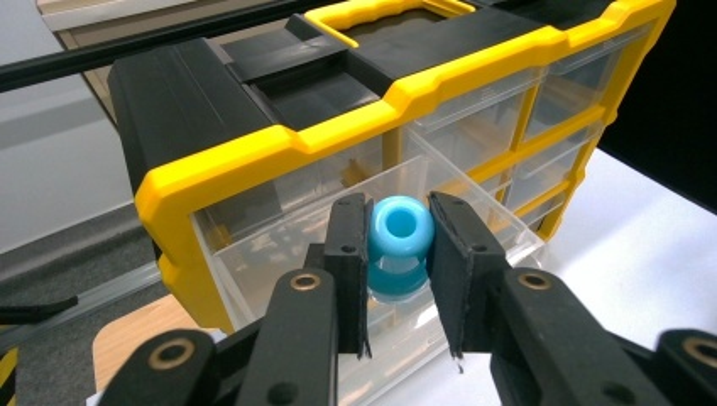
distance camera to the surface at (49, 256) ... 1309 mm
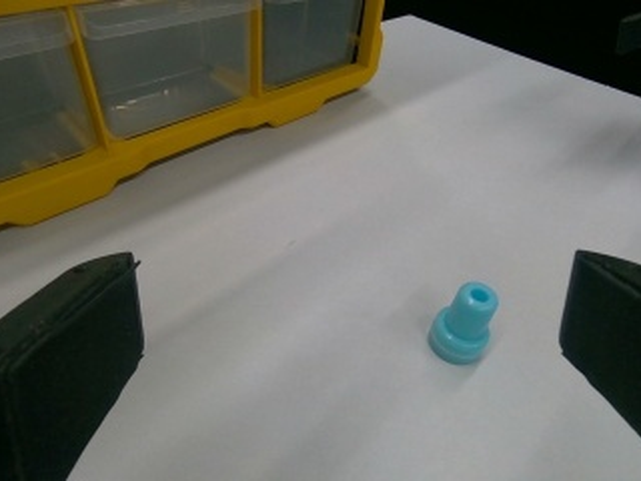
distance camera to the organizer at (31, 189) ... 234 mm
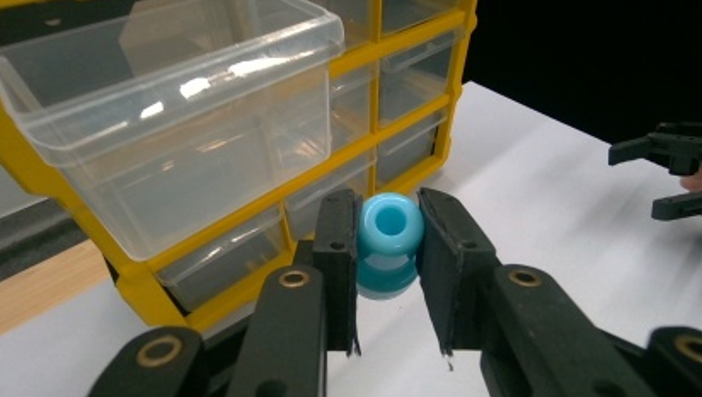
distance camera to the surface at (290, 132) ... 183 mm
